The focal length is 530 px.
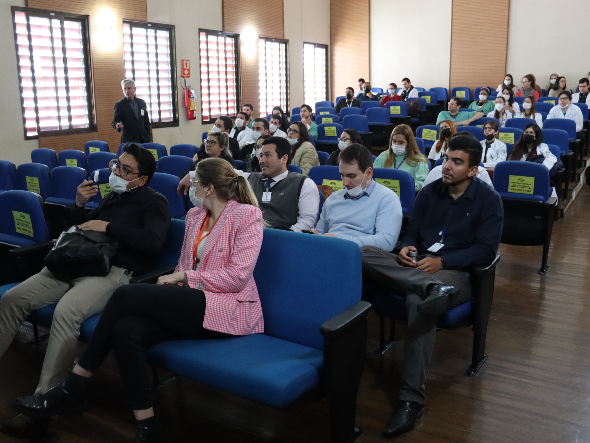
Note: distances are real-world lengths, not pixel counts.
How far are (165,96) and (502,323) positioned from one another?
8186 mm

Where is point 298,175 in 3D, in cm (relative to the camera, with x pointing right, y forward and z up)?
(2, 338, 29)

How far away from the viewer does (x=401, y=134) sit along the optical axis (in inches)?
174

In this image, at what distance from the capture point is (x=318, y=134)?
25.7ft

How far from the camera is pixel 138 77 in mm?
9428

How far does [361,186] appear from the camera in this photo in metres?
2.93

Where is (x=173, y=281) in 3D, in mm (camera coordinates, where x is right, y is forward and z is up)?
(-514, 2259, -253)

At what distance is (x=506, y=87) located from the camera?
30.1ft

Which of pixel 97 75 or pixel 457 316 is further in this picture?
pixel 97 75

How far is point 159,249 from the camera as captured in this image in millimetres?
2644

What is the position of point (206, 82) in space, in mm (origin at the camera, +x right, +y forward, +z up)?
(-1772, 10723, 2787)

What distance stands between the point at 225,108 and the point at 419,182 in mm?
7630

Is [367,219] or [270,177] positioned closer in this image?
[367,219]

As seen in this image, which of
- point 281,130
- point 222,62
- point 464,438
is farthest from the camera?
point 222,62

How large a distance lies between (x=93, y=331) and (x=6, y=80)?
6472 mm

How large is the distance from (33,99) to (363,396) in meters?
7.23

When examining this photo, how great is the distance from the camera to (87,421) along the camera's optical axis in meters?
2.37

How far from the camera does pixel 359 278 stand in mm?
2068

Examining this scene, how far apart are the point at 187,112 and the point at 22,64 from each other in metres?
3.24

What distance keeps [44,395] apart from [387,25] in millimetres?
13138

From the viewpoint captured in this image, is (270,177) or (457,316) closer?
(457,316)

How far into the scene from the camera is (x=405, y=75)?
13.6 metres

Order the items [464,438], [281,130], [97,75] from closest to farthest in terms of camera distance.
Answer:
[464,438] → [281,130] → [97,75]
